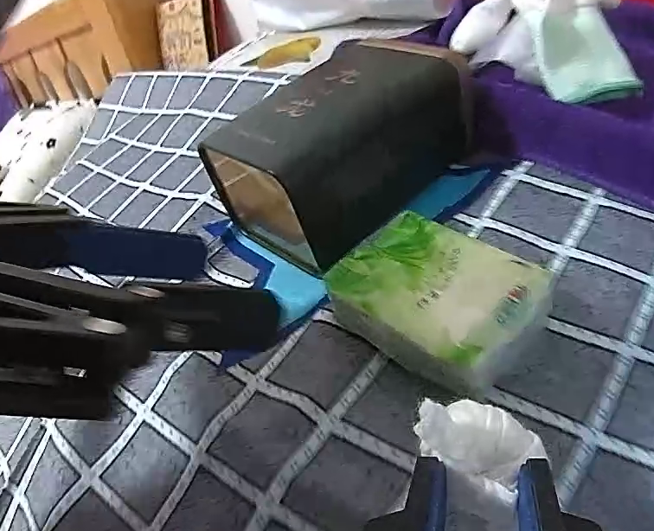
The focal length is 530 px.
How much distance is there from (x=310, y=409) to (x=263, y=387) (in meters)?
0.03

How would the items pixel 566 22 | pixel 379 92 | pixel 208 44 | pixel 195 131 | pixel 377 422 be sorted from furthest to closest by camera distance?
pixel 208 44 > pixel 195 131 > pixel 566 22 > pixel 379 92 > pixel 377 422

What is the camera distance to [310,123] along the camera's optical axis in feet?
0.77

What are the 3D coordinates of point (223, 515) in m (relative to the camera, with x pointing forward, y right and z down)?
(0.179, -0.043, 0.088)

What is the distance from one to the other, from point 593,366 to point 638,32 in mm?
316

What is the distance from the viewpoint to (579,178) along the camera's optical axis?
0.812 feet

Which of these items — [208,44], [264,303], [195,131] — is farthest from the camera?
[208,44]

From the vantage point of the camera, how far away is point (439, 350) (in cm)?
17.5

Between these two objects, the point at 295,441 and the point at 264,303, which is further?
the point at 295,441

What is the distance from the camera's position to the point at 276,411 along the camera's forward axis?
0.667 feet

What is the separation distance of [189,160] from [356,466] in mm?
278

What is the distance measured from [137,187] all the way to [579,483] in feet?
1.16

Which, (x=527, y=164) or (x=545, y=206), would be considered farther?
(x=527, y=164)

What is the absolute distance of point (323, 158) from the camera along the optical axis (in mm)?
224

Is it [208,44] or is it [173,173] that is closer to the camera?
[173,173]

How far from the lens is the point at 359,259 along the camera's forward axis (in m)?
0.21

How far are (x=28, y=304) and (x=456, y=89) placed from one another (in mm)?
220

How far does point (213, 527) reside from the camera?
17.8 cm

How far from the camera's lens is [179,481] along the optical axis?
0.645 ft

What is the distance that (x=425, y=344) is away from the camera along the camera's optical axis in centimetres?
17.8

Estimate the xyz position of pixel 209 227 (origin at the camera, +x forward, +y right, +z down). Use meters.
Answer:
(0.310, -0.070, -0.023)

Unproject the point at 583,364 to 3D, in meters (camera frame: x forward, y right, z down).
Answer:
(0.178, 0.094, 0.036)

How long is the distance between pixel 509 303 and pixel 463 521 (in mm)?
77
